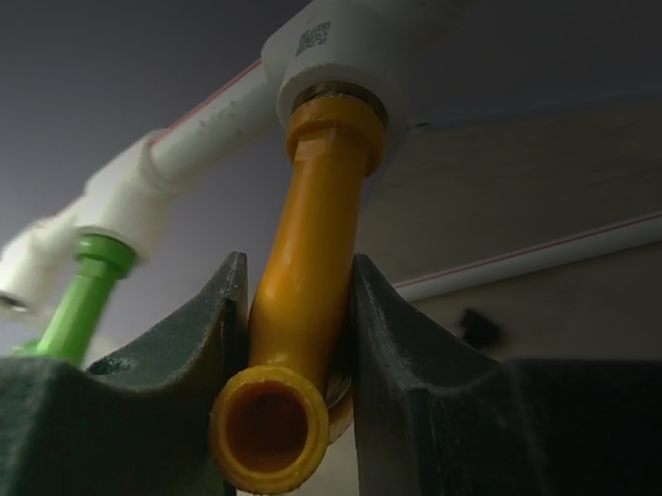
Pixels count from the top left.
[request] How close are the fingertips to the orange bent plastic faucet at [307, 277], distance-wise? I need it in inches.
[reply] 1.4 in
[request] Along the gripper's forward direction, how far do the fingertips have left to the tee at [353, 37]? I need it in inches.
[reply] 1.7 in
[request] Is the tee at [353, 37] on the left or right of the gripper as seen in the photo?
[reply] right
